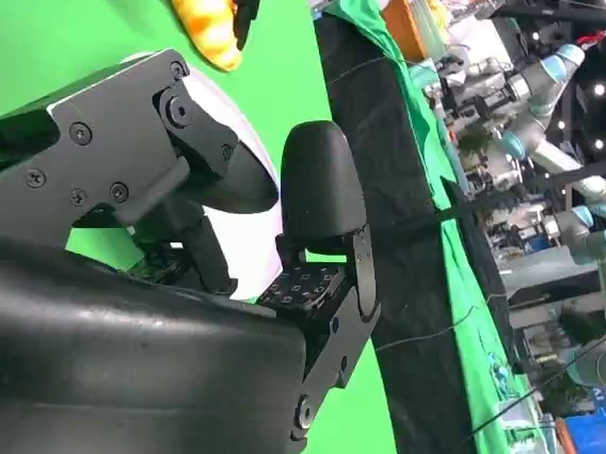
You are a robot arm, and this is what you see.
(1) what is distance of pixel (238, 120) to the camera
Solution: 40.3 cm from the camera.
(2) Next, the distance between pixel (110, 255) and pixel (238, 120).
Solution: Roughly 20.0 cm in a straight line.
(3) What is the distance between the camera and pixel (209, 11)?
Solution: About 40.7 cm from the camera.
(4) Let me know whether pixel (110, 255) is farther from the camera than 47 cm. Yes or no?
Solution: No
